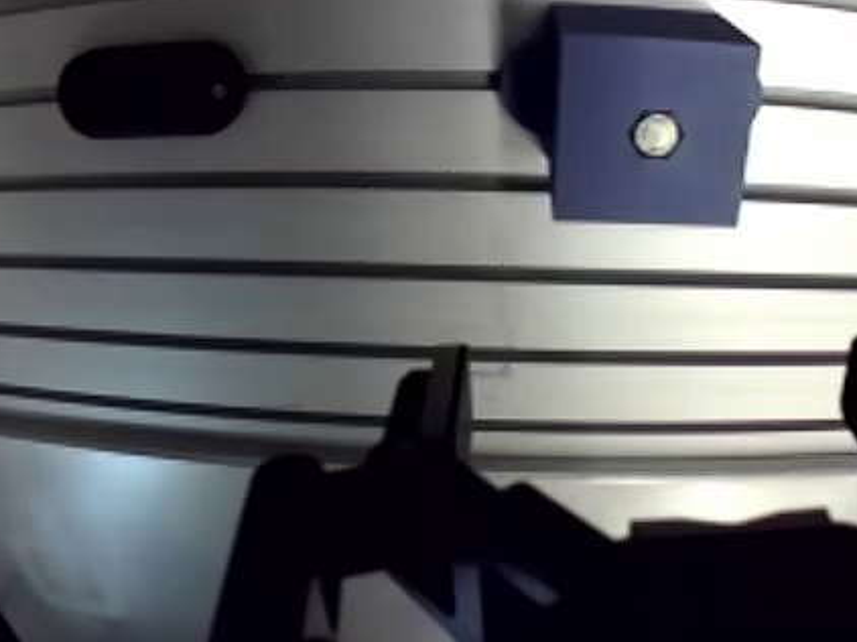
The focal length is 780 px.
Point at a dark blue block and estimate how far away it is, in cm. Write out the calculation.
Pixel: (648, 61)
Opposite edges: (555, 112), (752, 118)
Size in the image = √((752 − 555)² + (118 − 112)²) = 197 px
Actual size ≈ 7.5 cm
Depth = focal length × actual size / size in the image = 780 × 7.5 / 197 = 29.7 cm
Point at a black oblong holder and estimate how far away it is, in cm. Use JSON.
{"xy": [143, 90], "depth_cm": 33.2}
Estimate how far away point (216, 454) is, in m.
0.45
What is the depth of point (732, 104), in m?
0.28
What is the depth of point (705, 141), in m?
0.29
